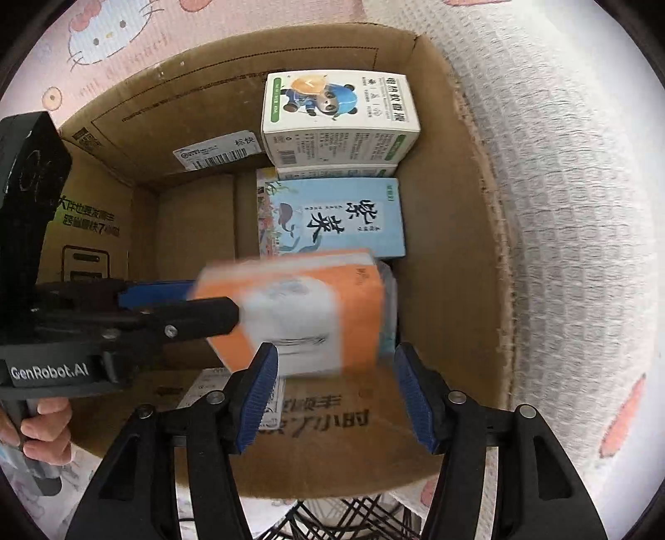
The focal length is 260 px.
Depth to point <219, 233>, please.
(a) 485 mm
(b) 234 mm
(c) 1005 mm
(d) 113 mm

b

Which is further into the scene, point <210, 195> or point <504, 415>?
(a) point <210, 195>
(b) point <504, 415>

a

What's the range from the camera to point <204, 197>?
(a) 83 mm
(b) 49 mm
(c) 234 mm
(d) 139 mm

c

